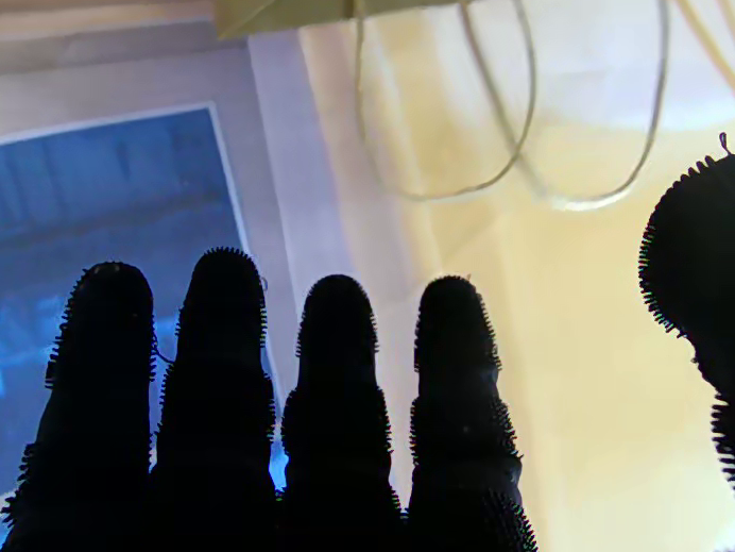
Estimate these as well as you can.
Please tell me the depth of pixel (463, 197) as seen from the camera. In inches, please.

16.5 in

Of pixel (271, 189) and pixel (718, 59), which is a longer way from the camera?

Pixel (718, 59)

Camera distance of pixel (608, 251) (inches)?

17.9 in

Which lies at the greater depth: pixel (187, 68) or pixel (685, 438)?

Pixel (685, 438)

